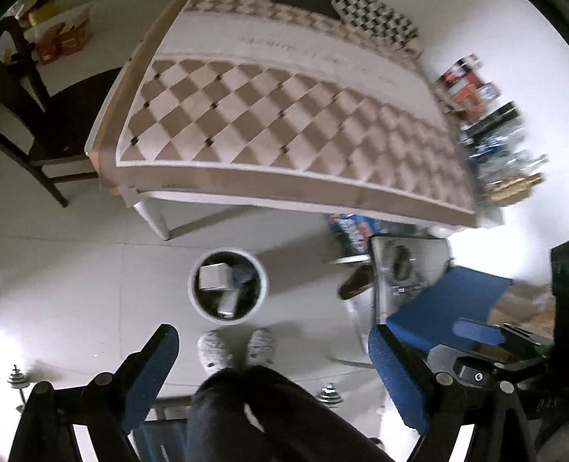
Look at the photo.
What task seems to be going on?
Someone seems to be handling or sorting small items in a container on the floor near a table.
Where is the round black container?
It is on the tiled floor, in front of the pair of shoes.
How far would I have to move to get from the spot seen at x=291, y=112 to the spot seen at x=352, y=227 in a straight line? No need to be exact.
about 0.75 m
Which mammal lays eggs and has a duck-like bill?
The platypus.
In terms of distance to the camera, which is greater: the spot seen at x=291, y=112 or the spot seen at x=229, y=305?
the spot seen at x=229, y=305
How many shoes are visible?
Two shoes.
